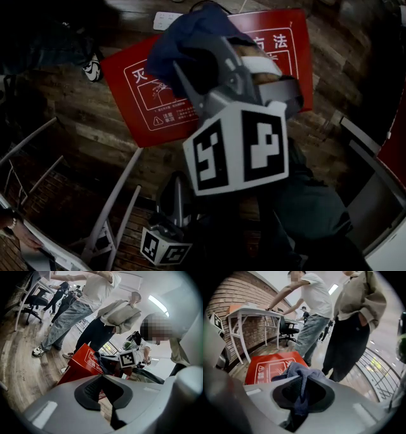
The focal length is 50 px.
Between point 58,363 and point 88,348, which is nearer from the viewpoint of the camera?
point 88,348

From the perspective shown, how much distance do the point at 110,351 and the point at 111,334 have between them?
253.3 centimetres

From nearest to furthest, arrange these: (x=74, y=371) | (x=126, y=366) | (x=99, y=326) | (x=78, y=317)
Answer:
(x=74, y=371)
(x=126, y=366)
(x=78, y=317)
(x=99, y=326)

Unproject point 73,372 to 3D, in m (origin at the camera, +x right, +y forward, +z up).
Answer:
(-0.095, 0.146, -0.073)

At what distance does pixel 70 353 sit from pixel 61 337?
336 mm

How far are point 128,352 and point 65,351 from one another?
3.389ft

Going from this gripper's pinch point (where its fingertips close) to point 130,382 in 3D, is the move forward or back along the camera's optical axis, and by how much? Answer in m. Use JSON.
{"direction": "back", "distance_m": 0.045}

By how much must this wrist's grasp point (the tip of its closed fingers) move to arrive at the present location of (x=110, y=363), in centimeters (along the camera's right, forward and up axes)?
(4.3, 13.5, -0.9)

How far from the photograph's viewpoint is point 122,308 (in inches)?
19.21

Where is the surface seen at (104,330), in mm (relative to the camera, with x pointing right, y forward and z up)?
(40, 586, 268)

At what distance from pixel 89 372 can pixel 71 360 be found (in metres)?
0.070

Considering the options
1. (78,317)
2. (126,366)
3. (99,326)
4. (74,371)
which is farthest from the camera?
(99,326)

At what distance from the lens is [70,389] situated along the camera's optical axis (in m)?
0.049

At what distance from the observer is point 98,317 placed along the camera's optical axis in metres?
0.600

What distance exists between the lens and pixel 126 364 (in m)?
0.183

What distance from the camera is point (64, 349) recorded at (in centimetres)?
83.1

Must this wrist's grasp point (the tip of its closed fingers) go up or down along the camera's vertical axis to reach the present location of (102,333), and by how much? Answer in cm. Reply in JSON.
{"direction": "up", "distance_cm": 29.2}

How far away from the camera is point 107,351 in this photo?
10.297 ft

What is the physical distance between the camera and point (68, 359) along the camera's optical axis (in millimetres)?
733

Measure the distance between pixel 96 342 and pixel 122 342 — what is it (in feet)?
10.165

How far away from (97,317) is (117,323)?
0.301m

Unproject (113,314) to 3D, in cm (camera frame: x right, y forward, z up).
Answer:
(15.4, 48.9, 45.7)

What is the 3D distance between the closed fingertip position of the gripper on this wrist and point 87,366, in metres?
0.074

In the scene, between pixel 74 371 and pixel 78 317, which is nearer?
pixel 74 371

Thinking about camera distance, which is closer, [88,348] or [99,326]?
[88,348]

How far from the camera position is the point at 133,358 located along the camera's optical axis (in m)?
0.167

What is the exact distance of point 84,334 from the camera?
683 mm
